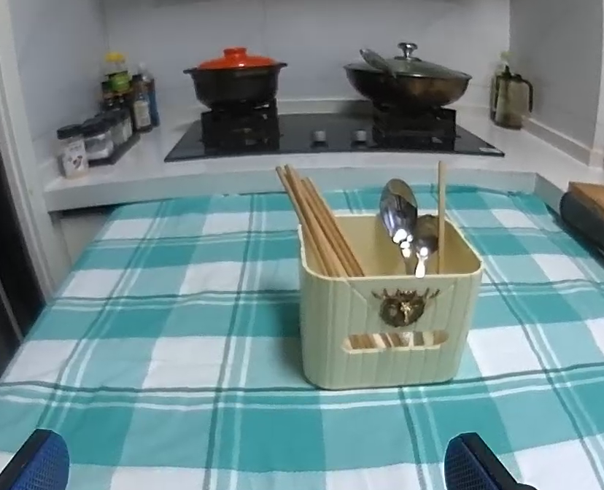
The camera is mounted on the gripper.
### Please compute the straight-line distance between point [260, 127] and point [405, 424]. Use cm.
81.3 cm.

### Range to point [580, 203] (cm)?
68.9 cm.

### Pick the nearer of point [260, 127] and point [302, 464].
Point [302, 464].

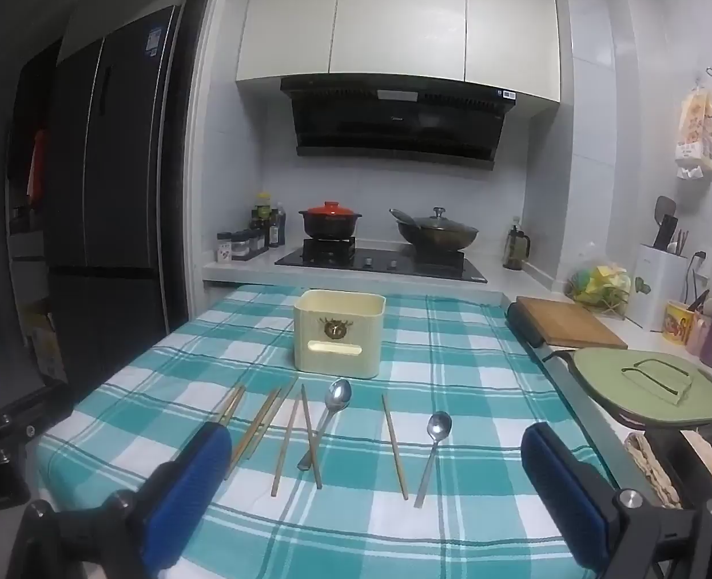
### Please compute the straight-line distance between point [124, 415] and point [662, 350]. Use cm.
117.7 cm.

### Range to point [318, 41] (cm)?
108.3 cm.

### Pick the nearer of point [381, 441] and point [99, 377].
Point [381, 441].

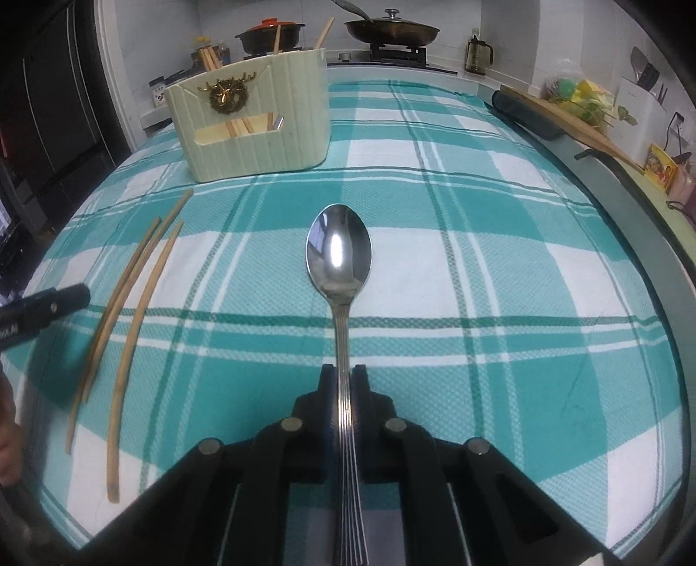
### Please compute the straight-line distance between point [352, 223] and point [190, 383]. Use cm.
13.2 cm.

### Range to point [405, 388] (cm)?
12.1 cm.

### Pick the nearer of point [389, 141] and point [297, 137].
Point [297, 137].

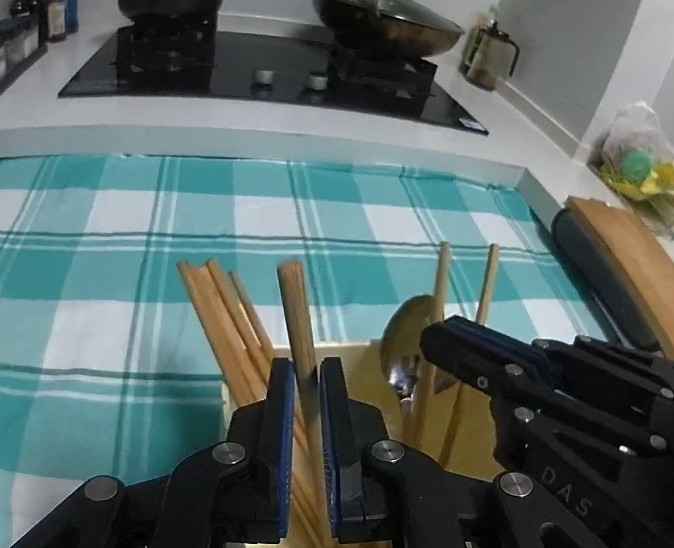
### Please compute the straight-line distance between point [405, 183] and point [534, 368]. Use cm.
49.6 cm.

### Range to point [405, 183] (cm)?
60.5 cm.

### Pick the nearer of point [439, 359] and point [445, 172].
Point [439, 359].

